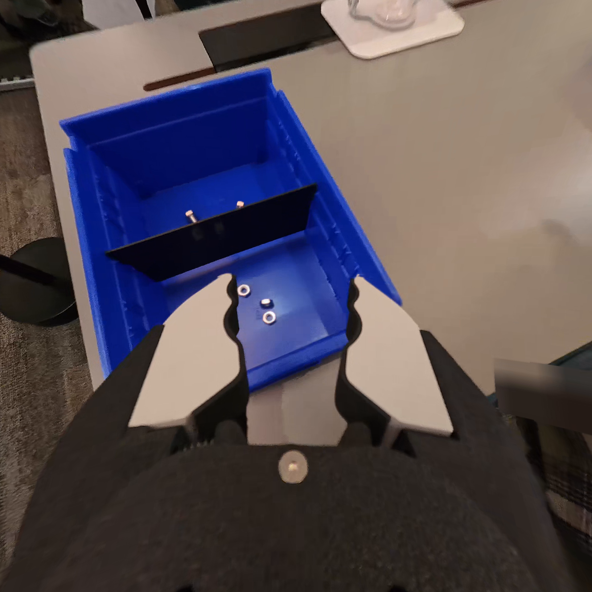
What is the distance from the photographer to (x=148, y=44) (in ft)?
1.383

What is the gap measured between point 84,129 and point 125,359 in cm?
29.2

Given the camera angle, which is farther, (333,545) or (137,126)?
(137,126)

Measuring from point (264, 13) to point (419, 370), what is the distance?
26.16 inches

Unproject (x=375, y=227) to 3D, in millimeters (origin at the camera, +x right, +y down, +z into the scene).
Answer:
(103, -89, 324)

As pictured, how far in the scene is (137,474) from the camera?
0.051 metres

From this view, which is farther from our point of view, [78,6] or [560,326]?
[78,6]

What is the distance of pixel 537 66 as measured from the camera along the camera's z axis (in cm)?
42.0

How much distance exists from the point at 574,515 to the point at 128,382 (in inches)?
17.73

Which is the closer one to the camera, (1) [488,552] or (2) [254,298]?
(1) [488,552]

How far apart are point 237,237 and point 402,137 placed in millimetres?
301

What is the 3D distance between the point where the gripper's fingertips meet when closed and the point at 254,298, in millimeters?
154

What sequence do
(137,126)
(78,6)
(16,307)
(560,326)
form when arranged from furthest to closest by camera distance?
(78,6) → (16,307) → (560,326) → (137,126)

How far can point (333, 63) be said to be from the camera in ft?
1.363

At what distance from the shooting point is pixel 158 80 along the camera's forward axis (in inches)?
15.63

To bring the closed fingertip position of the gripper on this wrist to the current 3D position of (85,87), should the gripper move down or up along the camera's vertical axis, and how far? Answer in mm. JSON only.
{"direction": "up", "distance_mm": 317}

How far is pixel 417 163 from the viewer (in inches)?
14.00

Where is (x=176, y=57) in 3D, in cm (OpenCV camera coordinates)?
(-19.9, -39.7, 41.3)

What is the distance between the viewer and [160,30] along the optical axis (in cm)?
43.3

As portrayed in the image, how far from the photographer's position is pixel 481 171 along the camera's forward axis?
1.159 ft

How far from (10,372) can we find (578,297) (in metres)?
1.631

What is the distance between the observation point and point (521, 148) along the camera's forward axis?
367mm

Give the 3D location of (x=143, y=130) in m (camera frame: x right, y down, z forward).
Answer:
(-0.162, -0.176, 0.264)

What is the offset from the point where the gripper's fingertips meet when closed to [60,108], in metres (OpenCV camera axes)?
(-0.354, -0.273, 0.231)

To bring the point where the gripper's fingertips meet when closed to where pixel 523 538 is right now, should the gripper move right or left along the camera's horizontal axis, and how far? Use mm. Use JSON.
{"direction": "right", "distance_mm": 41}

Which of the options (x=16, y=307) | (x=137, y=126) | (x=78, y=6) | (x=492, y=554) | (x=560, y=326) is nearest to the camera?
(x=492, y=554)

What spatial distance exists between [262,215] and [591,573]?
1.559ft
